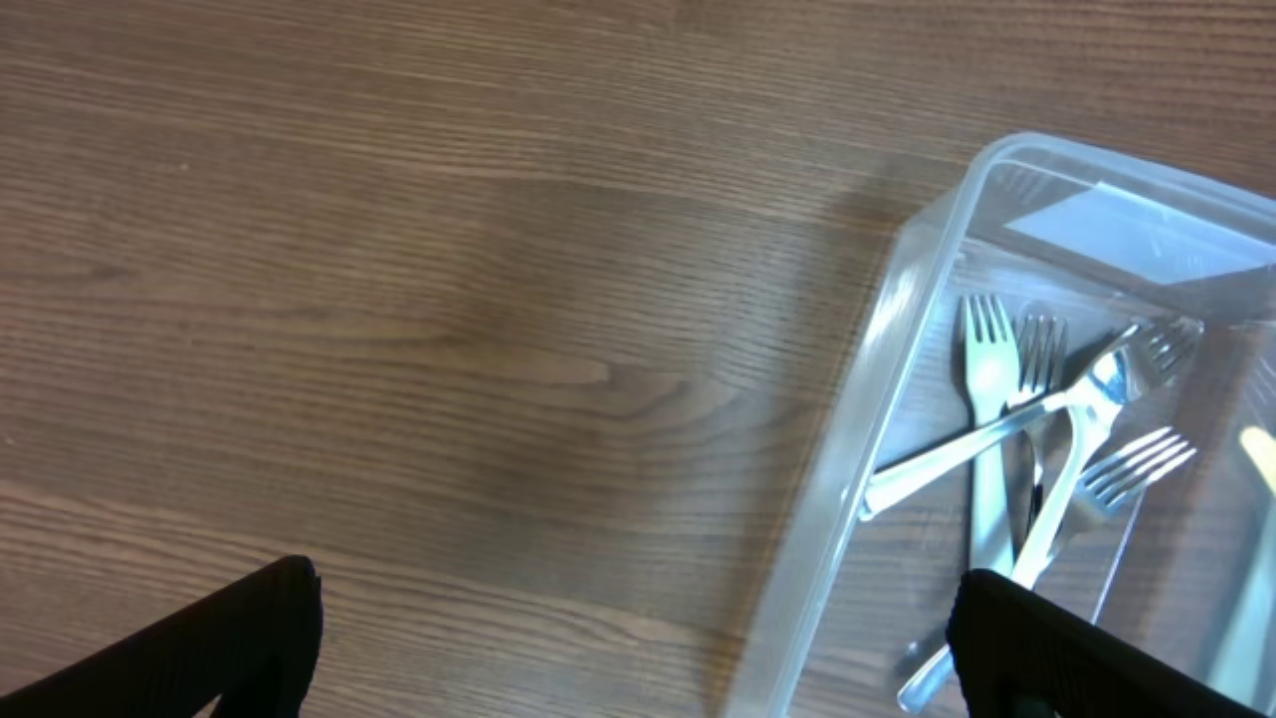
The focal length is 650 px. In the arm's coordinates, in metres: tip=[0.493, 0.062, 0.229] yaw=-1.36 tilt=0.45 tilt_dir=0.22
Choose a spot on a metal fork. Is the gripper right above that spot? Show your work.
Metal fork: at (1153, 455)
Going straight down, the gripper lands at: (641, 426)
Gap right in the image: about 0.259 m
Gap up in the image: about -0.013 m
Image right, in the arm's axes = (cos(yaw), sin(yaw)) = (cos(-1.36), sin(-1.36)) = (0.209, -0.978)
Image up, in the arm's axes = (-sin(yaw), cos(yaw)) = (0.978, 0.209)
Move = gap right * image right + gap up * image up = 0.259 * (0.209, -0.978) + (-0.013) * (0.978, 0.209) = (0.041, -0.256) m
New position = tip + move = (0.493, 0.062) + (0.041, -0.256) = (0.534, -0.194) m
Length of the move = sqrt(0.041^2 + (-0.256)^2) = 0.259 m
Lined up (within 0.02 m)? 0.259 >= 0.02, so no
